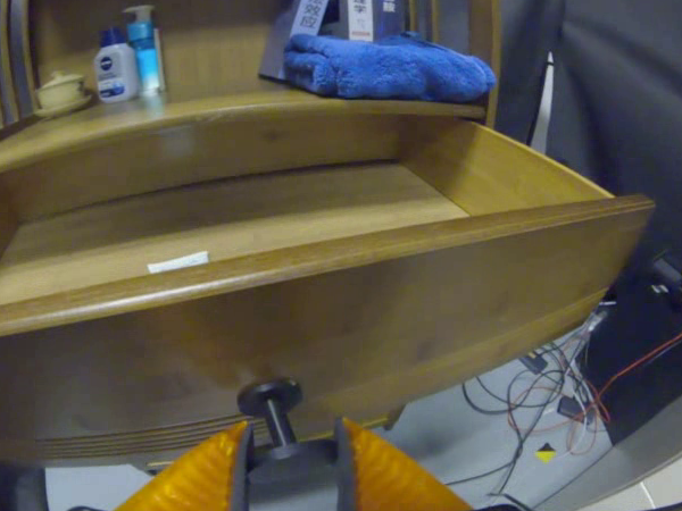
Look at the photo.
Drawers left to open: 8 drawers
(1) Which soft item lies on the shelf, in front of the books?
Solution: A blue towel
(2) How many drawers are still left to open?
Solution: There are 8 drawers left to open.
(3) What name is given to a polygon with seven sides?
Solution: A heptagon
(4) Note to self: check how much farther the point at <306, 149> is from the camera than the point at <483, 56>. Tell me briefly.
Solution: Estimated 106 millimetres.
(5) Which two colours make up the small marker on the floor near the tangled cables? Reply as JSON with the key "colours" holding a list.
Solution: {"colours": ["yellow", "black"]}
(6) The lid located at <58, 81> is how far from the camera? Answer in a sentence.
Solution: I'd say 350 millimetres.
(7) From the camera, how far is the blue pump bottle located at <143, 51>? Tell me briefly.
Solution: Depth: 397 millimetres.
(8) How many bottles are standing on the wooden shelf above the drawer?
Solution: Two bottles
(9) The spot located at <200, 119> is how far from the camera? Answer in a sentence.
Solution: The spot located at <200, 119> sits about 246 millimetres away.
